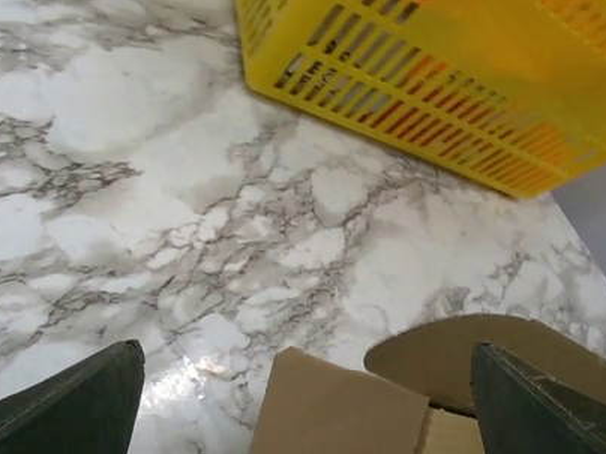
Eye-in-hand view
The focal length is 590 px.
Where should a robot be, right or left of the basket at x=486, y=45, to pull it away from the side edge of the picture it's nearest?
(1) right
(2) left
(2) left
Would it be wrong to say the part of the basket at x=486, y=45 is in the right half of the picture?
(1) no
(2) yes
(1) no
